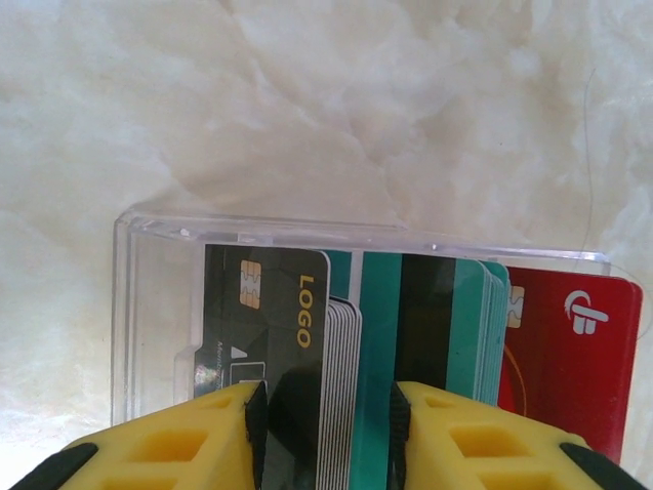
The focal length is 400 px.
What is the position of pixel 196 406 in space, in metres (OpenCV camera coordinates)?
(-0.025, 0.031, 0.076)

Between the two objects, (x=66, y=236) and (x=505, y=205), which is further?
(x=505, y=205)

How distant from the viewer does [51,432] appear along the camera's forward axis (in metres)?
0.113

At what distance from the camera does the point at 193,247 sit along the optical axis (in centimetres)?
12.3

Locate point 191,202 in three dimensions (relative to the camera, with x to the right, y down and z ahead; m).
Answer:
(-0.041, -0.013, 0.122)

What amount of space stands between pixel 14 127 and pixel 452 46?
0.473 ft

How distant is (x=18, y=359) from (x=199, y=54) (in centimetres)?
9.9

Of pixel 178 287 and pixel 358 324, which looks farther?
pixel 178 287

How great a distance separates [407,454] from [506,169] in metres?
0.131

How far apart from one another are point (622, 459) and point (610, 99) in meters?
0.195

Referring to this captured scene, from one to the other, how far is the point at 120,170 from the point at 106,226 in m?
0.016

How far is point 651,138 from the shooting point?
20.4 cm

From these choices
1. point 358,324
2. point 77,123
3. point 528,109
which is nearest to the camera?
point 358,324

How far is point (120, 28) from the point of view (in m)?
0.110

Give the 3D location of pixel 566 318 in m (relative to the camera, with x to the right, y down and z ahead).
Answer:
(0.061, 0.019, 0.101)

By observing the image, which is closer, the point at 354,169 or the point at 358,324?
the point at 358,324

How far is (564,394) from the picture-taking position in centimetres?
10.0

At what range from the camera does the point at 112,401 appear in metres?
0.119

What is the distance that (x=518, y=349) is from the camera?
0.104 m

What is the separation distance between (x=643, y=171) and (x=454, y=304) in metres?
0.182

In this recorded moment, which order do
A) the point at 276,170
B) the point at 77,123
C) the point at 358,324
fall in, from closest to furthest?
the point at 358,324, the point at 77,123, the point at 276,170

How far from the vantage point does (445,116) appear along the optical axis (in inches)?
6.07

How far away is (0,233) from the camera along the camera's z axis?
10.4cm
